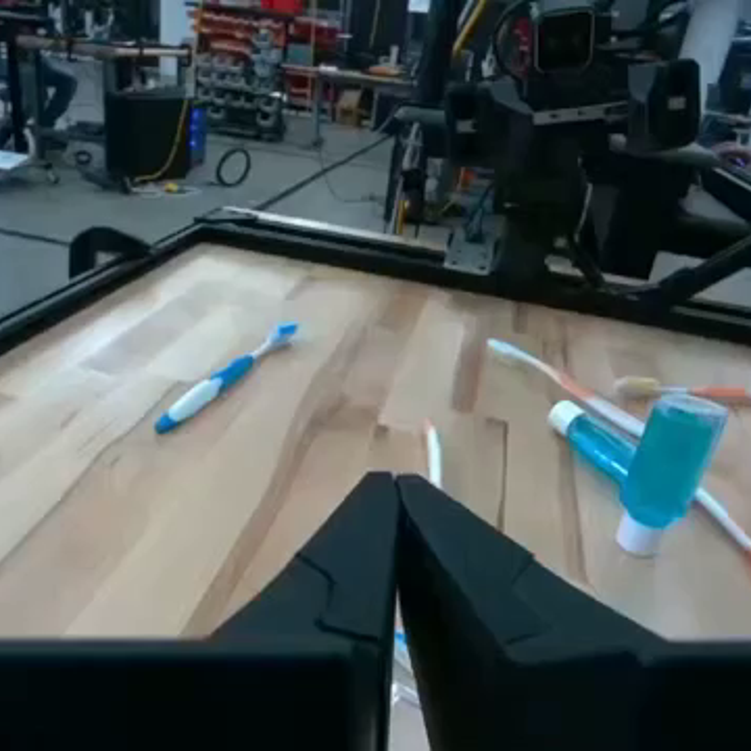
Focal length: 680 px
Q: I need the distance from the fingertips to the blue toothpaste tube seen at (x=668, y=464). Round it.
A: 21 centimeters
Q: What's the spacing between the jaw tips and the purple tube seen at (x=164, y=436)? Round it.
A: Can't see any purple tube
